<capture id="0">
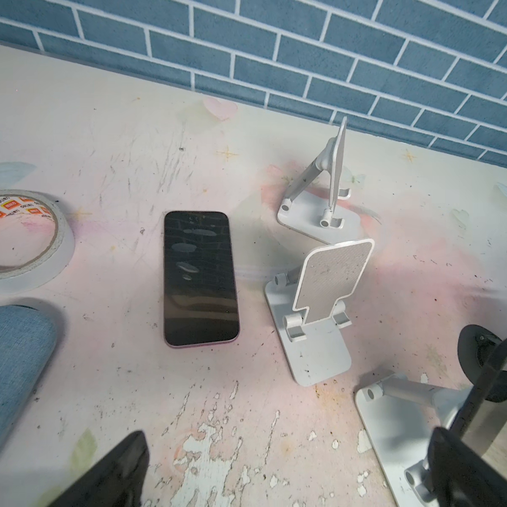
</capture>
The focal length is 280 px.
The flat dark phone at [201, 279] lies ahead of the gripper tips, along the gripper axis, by 21 centimetres.
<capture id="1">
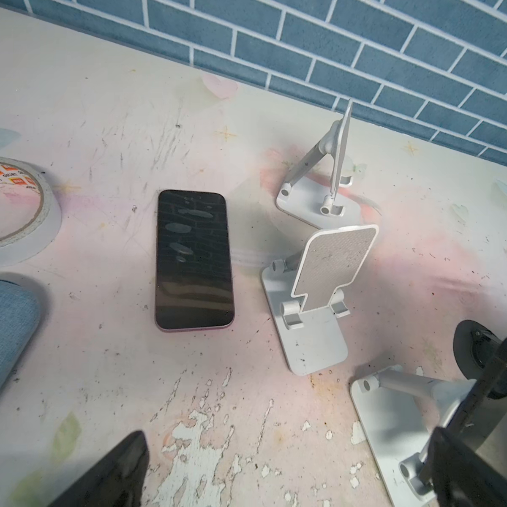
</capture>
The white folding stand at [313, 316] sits 21 centimetres from the gripper's fingertips.
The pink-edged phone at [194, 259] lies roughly 23 centimetres from the fingertips.
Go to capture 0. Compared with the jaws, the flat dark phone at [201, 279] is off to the left.
